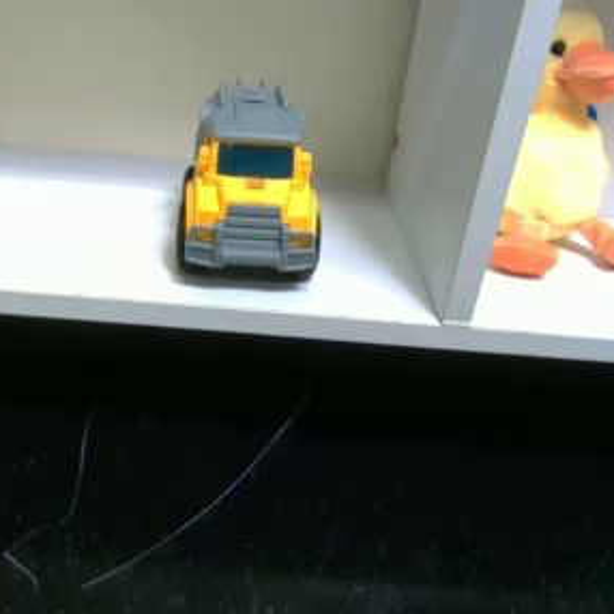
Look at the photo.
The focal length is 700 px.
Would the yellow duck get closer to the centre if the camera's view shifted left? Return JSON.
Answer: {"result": "no"}
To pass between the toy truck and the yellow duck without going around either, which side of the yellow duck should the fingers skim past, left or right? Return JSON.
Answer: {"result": "left"}
